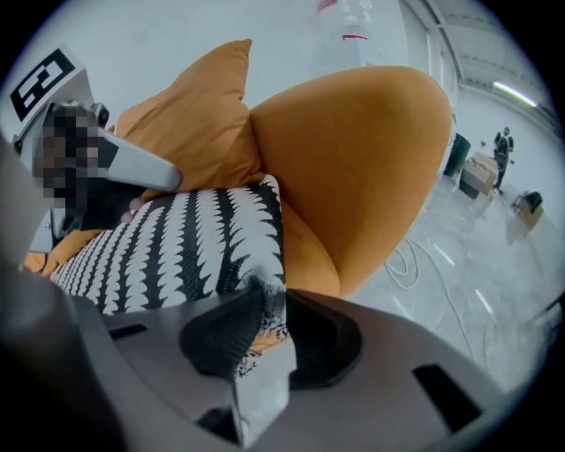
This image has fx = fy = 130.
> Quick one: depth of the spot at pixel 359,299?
39.2cm
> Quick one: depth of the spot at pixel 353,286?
16.9cm
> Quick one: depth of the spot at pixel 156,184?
8.7cm
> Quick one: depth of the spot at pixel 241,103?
19.8cm
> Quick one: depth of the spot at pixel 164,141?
18.9cm
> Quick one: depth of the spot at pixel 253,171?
25.9cm
